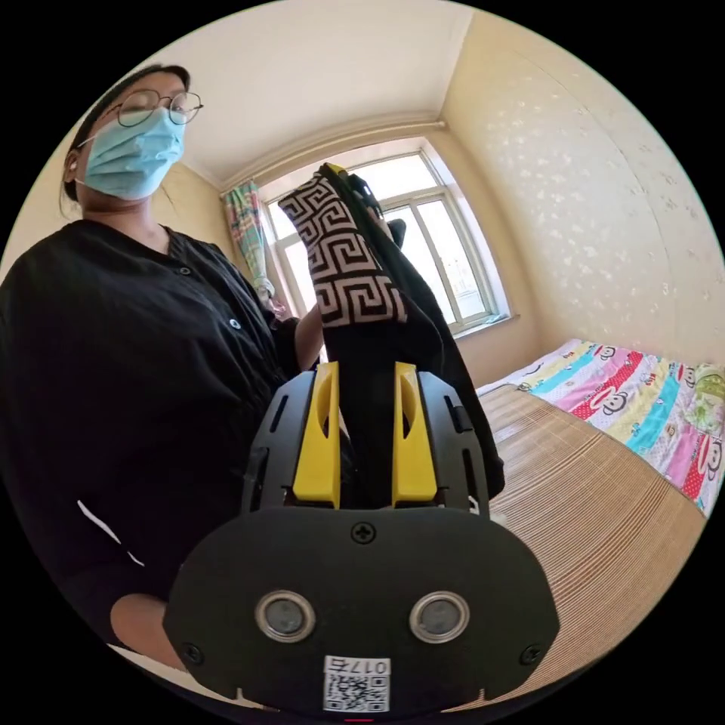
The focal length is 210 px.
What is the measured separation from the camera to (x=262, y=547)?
1.53 inches

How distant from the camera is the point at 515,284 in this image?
152.8 centimetres

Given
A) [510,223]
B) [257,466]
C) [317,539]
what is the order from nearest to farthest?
[317,539] < [257,466] < [510,223]

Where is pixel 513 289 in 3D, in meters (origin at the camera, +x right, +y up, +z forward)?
(1.372, 0.739, 1.539)

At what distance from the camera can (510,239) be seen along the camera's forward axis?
1443mm

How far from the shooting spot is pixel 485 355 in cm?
164.8

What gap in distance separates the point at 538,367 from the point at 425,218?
1726 millimetres

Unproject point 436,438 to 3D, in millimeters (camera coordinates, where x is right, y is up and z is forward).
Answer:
(28, -25, 75)

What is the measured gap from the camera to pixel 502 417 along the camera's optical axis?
0.90 meters

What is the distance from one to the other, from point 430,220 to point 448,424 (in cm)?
236.5

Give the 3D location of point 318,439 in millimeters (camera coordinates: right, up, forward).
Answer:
(-17, -26, 76)

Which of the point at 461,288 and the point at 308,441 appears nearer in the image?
the point at 308,441

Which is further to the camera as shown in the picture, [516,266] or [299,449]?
[516,266]

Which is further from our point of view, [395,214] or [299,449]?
[395,214]

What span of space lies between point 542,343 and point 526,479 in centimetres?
166.5

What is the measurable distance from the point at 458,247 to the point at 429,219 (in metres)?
0.41

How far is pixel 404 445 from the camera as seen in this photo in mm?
73

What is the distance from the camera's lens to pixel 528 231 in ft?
3.93

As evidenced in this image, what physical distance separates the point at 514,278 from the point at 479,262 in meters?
0.39

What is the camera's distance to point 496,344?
1626 millimetres

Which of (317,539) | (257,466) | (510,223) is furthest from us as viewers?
(510,223)

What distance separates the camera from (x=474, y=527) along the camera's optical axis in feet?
0.14

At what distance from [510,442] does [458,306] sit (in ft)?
4.86
